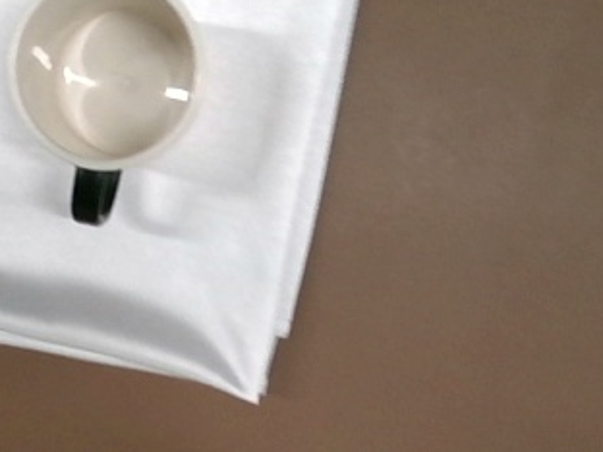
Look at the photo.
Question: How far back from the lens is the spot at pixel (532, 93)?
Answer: 458 millimeters

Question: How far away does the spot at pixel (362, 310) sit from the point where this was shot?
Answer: 459 millimeters

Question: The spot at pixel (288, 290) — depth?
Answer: 450 millimeters

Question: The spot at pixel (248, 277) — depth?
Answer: 443 millimeters

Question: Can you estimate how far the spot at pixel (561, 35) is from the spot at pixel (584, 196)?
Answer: 93 millimeters

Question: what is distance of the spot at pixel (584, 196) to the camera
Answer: 466 millimeters

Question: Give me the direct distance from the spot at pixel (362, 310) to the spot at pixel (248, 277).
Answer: 72 millimeters

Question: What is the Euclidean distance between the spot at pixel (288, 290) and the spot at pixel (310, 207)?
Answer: 51 millimeters

